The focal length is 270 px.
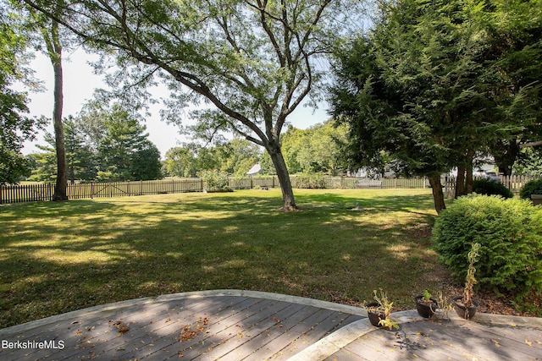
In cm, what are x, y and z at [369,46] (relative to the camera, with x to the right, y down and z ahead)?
(214, -290, 589)

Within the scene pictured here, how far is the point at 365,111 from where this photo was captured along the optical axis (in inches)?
207

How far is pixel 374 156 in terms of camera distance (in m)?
6.30

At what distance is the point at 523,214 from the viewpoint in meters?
3.03

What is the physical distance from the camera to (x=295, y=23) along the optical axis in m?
10.0

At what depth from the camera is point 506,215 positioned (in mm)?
3043

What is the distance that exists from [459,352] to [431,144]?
3.58 meters

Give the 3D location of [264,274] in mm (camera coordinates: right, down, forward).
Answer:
(-92, 1364, 3945)

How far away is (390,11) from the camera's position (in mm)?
5965

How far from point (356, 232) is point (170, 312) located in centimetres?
499

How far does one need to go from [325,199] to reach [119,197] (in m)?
12.9

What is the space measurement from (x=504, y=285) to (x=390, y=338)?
1.78 m

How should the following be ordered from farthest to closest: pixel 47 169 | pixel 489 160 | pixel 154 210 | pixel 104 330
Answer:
pixel 47 169 → pixel 154 210 → pixel 489 160 → pixel 104 330

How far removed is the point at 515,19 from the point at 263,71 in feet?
21.4

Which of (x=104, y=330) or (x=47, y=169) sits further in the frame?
(x=47, y=169)

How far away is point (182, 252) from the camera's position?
5.03 meters

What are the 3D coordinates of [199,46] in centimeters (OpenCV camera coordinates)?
(-215, -401, 816)

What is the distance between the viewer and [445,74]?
180 inches

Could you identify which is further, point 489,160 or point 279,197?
point 279,197

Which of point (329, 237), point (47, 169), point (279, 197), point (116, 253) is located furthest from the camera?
point (47, 169)

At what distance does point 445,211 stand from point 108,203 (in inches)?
567

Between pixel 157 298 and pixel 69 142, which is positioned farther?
pixel 69 142

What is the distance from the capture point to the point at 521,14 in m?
4.32
